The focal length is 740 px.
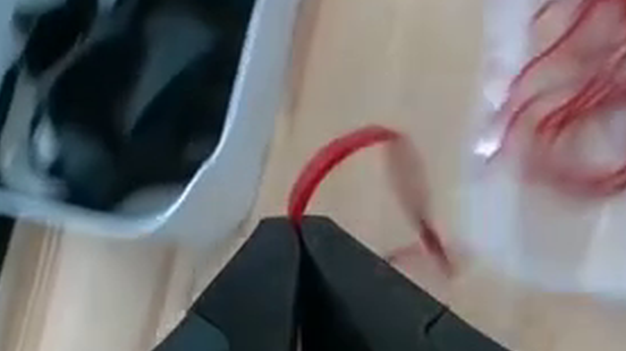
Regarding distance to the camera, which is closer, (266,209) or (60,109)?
(60,109)

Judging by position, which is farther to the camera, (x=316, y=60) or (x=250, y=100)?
(x=316, y=60)

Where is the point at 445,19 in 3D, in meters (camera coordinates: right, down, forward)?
(0.059, -0.071, 0.337)

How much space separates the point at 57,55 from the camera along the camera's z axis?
31.6 centimetres

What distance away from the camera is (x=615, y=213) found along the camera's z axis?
0.981 feet

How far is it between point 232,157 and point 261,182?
1.79 inches

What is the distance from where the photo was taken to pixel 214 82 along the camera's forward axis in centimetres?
30.9

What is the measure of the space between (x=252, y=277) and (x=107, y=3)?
0.266 metres

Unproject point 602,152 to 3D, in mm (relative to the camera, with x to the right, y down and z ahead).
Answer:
(113, -10, 304)

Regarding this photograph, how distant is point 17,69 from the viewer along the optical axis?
33.7 cm

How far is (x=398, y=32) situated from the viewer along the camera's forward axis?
341mm

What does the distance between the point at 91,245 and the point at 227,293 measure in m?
0.297

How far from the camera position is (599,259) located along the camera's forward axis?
29.7 cm

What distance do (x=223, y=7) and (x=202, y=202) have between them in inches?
3.32

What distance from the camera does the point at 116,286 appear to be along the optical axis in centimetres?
34.8

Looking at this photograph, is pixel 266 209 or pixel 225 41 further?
pixel 266 209

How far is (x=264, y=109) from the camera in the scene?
327 millimetres

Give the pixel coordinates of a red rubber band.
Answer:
(348, 168)
